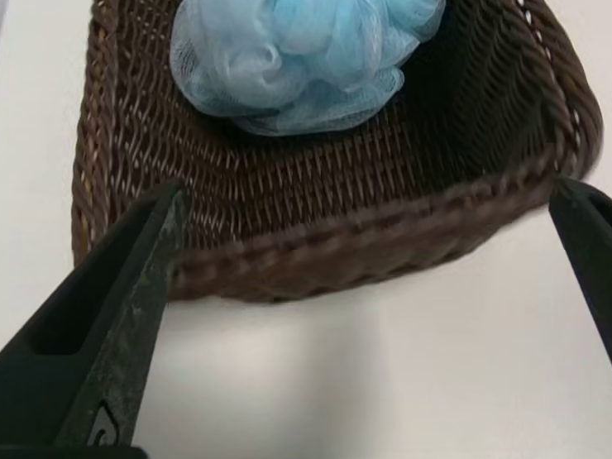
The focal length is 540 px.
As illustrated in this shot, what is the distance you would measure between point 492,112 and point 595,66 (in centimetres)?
12.4

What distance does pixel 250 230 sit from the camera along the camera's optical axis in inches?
11.94

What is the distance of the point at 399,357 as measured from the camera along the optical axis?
10.31 inches

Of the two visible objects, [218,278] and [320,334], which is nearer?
[218,278]

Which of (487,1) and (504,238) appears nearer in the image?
(487,1)

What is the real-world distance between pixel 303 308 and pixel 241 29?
0.142 m

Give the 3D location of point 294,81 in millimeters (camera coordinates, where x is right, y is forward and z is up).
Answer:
(-5, 242, 68)

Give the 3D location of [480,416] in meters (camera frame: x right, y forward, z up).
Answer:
(0.079, 0.243, -0.084)

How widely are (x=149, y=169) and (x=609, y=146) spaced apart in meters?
0.241

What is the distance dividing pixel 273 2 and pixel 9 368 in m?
0.184

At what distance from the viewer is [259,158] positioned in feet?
1.054

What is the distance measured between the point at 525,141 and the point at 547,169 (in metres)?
0.036

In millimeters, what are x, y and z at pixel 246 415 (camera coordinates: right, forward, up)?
(-29, 268, -91)

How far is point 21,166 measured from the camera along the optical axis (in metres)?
0.377

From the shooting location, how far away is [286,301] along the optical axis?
28.5 centimetres

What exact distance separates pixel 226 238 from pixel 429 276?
0.110m

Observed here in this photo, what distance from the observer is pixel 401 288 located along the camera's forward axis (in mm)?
274

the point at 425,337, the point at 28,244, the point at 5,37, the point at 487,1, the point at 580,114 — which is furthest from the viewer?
the point at 5,37

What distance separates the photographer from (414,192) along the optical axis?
28.7 cm

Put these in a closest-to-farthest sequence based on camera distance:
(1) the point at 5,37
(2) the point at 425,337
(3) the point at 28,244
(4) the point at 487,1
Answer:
1. (4) the point at 487,1
2. (2) the point at 425,337
3. (3) the point at 28,244
4. (1) the point at 5,37

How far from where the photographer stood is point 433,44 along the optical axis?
0.292 m

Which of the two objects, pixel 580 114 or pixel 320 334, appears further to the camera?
pixel 320 334

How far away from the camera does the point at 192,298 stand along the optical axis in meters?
0.191
